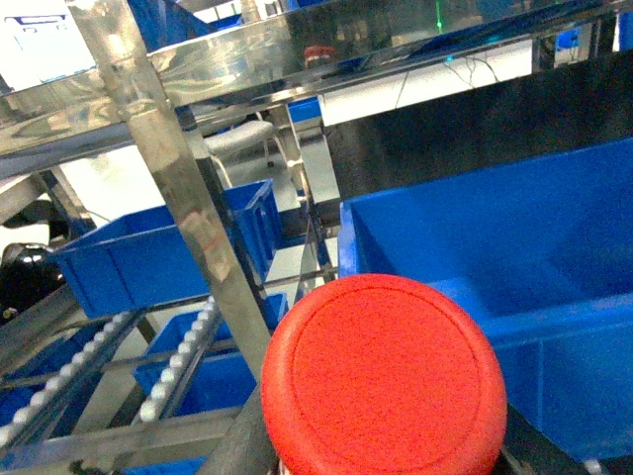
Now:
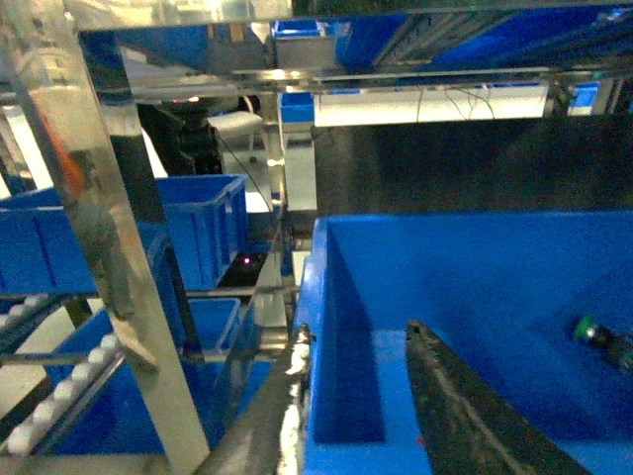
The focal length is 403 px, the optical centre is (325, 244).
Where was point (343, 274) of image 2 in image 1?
[372, 244]
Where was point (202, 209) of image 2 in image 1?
[242, 214]
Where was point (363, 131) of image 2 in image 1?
[365, 122]
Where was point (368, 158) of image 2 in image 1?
[374, 144]
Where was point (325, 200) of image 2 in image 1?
[345, 185]
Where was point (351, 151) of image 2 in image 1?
[359, 141]
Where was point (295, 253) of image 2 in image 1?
[327, 241]
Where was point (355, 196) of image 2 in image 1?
[369, 177]
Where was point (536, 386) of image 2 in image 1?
[551, 306]
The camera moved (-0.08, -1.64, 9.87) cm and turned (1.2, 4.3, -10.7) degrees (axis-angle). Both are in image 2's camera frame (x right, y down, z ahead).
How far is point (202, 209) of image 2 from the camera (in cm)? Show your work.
Same point in image 1: (242, 214)
Lens distortion: small
With the camera's turn undone = (242, 214) rotated by (-1.2, -4.3, 10.7) degrees = (217, 204)
Parallax in x = 217 - 202 = 15 px
Pixels from centre = 217 - 325 = -108 px
Depth = (focal length × move right - pixels from centre × move ahead) / parallax = (403 × (-0.08) - (-108) × 9.87) / 15 = (-32.24 - (-1065.96)) / 15 = 1033.72 / 15 = 68.9 cm
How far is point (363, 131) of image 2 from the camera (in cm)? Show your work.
Same point in image 1: (365, 122)
Lens distortion: small
With the camera's turn undone = (365, 122) rotated by (-1.2, -4.3, 10.7) degrees = (356, 138)
Parallax in x = 356 - 363 = -7 px, too small to triangulate
Depth by eye ≈ 47.2 cm
